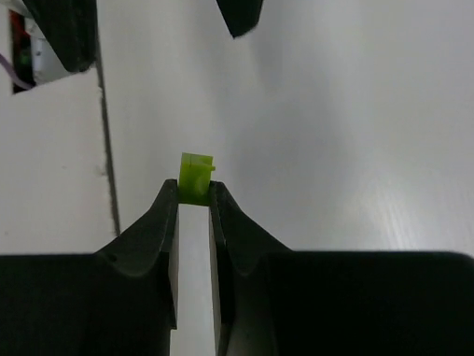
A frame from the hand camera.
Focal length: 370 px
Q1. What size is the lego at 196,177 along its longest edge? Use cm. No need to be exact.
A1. 2 cm

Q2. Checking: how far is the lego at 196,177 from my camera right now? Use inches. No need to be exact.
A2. 5 in

